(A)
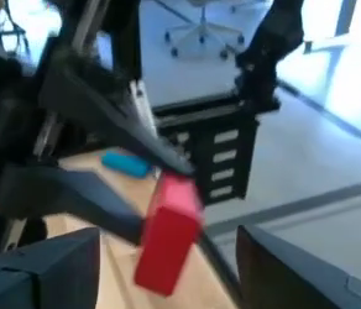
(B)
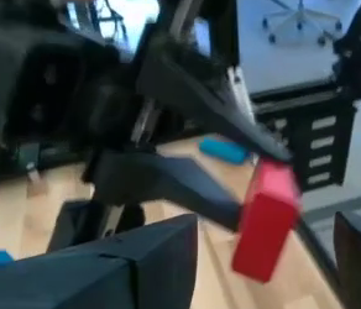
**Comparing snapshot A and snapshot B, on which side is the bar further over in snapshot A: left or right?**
left

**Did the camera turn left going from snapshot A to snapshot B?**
yes

